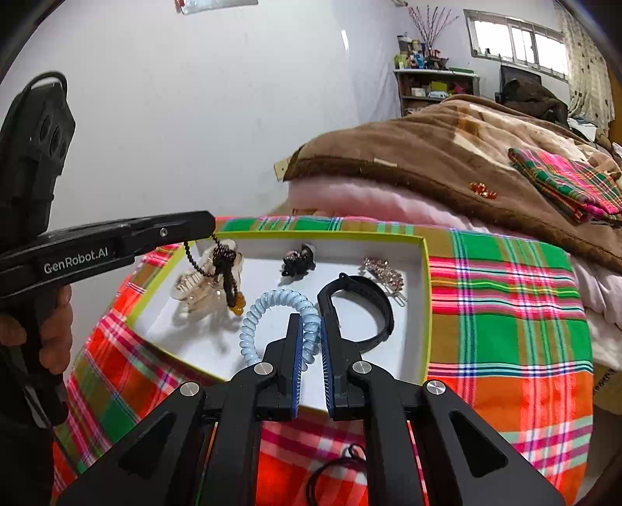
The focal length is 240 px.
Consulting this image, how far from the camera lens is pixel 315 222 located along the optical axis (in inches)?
11.55

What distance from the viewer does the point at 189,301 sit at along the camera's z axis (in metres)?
0.21

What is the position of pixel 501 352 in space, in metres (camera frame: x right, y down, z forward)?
(0.144, 0.068, 0.127)

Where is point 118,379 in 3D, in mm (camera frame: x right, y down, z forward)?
(-214, 132, 181)

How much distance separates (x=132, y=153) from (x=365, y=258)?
2.881 ft

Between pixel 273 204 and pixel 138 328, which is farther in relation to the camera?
pixel 273 204

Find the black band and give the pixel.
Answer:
(372, 297)

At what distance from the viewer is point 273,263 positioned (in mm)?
259

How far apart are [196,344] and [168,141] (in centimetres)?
84.3

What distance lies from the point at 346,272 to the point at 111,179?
2.858 ft

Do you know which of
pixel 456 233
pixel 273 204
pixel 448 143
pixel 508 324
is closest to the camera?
pixel 508 324

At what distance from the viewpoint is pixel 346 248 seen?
0.23 metres

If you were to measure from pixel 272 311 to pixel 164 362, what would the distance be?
4.94 inches

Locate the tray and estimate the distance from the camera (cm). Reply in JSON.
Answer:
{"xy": [421, 250], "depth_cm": 18.9}

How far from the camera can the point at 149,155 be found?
67.3cm

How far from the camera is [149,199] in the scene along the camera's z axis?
2.417 ft

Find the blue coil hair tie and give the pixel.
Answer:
[268, 308]

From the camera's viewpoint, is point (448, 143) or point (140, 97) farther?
point (140, 97)

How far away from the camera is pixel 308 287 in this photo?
222 millimetres

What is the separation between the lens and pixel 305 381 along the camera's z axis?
158 mm

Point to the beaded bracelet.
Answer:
[224,261]
